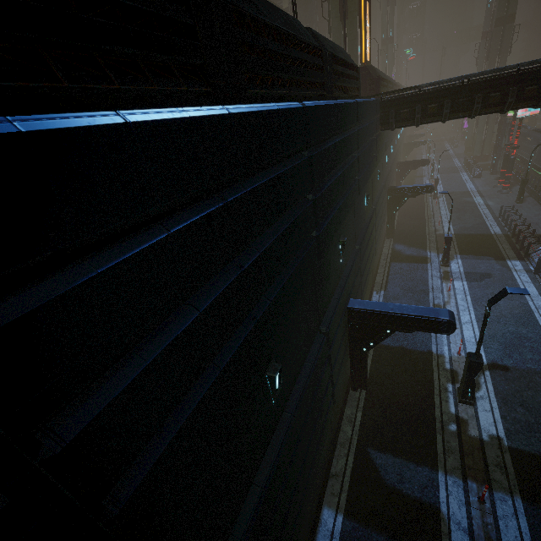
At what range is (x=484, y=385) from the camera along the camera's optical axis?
12000mm

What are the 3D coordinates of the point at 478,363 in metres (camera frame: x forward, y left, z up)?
(10.29, -7.89, -3.55)

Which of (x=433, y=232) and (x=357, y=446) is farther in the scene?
(x=433, y=232)

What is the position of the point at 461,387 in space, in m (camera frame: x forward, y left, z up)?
(11.27, -7.97, -4.88)

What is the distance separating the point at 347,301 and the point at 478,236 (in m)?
20.4

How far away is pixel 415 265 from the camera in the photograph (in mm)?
21438

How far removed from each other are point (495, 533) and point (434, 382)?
531 centimetres

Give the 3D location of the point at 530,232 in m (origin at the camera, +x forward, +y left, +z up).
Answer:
(21.47, -20.63, 3.05)

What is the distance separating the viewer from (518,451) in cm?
965

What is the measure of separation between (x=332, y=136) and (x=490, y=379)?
1268 centimetres

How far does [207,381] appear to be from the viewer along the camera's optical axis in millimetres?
3275

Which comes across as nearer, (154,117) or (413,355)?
(154,117)

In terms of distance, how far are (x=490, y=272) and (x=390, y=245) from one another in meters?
7.96

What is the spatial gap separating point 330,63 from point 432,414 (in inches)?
540

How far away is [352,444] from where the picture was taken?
10820mm

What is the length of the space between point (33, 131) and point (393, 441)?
13333mm

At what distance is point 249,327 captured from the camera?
4059 mm

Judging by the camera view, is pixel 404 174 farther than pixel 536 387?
Yes

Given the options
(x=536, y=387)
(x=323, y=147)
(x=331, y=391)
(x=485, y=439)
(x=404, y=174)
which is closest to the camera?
(x=323, y=147)

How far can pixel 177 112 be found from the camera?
8.57 ft

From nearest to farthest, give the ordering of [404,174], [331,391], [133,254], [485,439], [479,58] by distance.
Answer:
1. [133,254]
2. [331,391]
3. [485,439]
4. [404,174]
5. [479,58]

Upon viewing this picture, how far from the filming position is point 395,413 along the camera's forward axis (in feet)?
38.0

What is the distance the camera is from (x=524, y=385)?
11.7 metres
